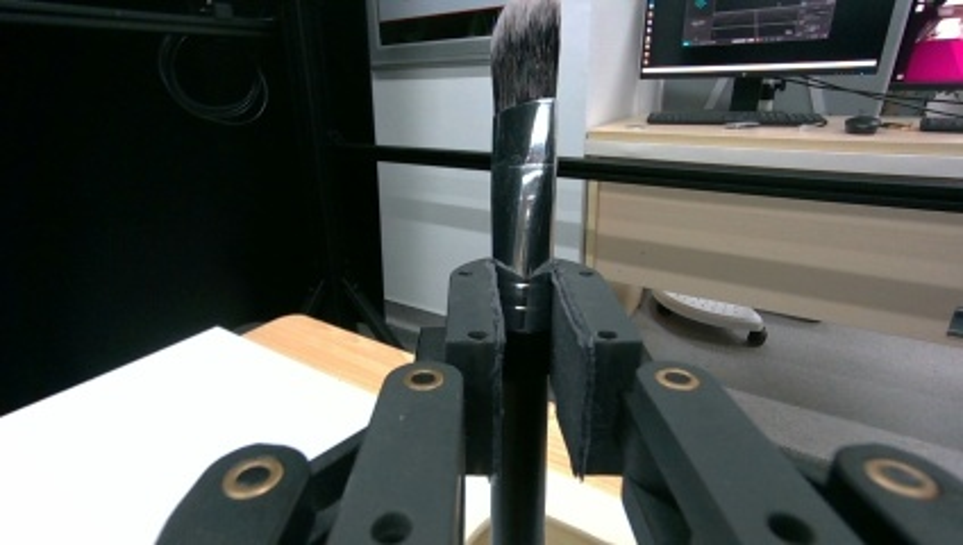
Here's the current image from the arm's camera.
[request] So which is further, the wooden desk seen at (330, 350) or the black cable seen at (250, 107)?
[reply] the black cable
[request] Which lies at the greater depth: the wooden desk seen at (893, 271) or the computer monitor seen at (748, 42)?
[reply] the computer monitor
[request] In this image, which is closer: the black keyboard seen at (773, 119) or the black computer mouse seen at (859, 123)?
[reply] the black computer mouse
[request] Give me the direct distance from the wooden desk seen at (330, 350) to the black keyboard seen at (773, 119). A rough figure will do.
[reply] 51 in
